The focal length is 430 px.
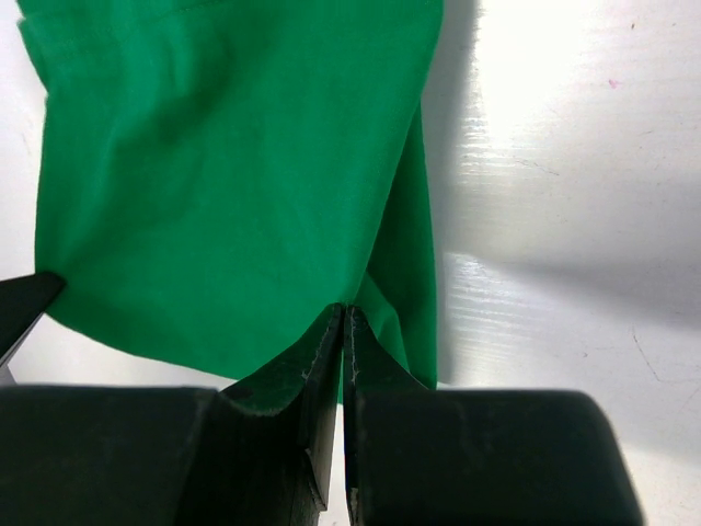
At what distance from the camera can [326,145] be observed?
173 mm

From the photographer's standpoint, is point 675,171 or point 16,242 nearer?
point 675,171

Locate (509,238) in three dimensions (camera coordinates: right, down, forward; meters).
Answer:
(0.054, -0.008, 0.155)

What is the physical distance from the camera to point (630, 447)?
162 mm

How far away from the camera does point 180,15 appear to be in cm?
18.3

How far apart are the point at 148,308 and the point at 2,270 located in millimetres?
311

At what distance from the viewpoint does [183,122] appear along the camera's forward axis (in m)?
0.20

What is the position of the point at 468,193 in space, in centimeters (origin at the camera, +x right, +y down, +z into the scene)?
(4.0, -2.5, 15.7)

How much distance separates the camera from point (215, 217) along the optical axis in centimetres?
21.8

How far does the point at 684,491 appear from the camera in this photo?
0.16 meters

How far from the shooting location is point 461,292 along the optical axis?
174 mm

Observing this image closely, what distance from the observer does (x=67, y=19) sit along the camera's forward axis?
22.5cm

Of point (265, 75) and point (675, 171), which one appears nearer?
point (675, 171)

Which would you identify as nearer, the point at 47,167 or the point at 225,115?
the point at 225,115

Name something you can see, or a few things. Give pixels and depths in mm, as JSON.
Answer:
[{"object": "shirt", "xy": [219, 186], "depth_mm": 211}]

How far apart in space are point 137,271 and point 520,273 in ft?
0.69

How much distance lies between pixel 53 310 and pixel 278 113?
20.0 centimetres

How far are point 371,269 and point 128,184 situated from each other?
0.14 metres
